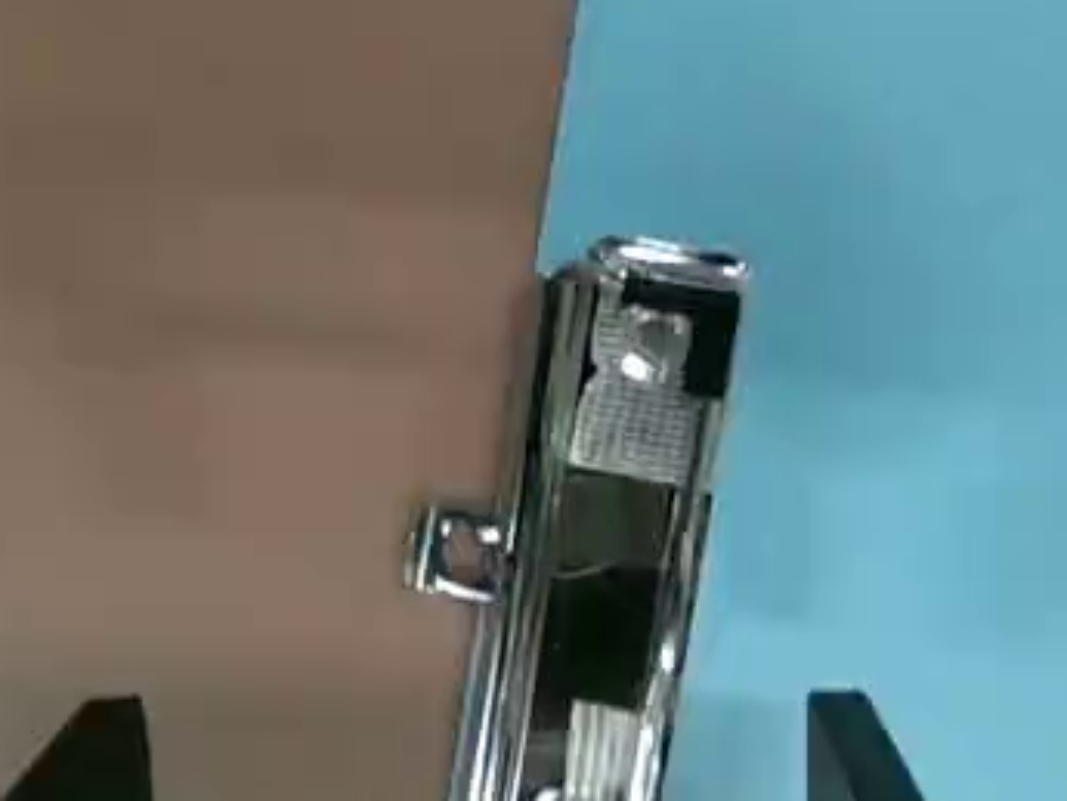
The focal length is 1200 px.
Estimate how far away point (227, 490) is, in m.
0.173
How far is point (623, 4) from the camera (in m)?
0.161
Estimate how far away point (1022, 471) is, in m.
0.162
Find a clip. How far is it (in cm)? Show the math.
Pixel: (604, 579)
Opposite edges: (408, 550), (694, 600)
Size in the image = √((694 - 408)² + (600 - 550)²) = 290 px
Real size ≈ 4.1 cm
Depth = focal length · real size / size in the image = 1200 · 4.1 / 290 = 17.0 cm
